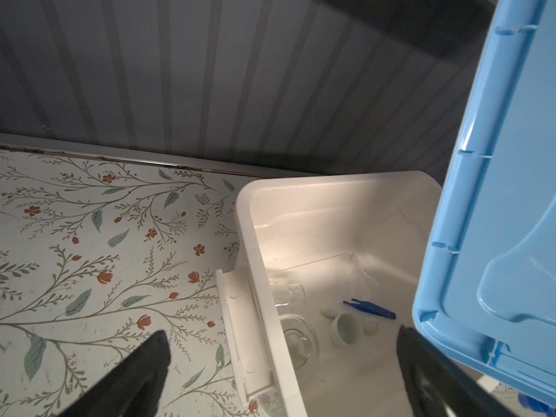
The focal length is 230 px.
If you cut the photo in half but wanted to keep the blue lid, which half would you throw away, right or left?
left
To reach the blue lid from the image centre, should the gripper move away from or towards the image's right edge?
towards
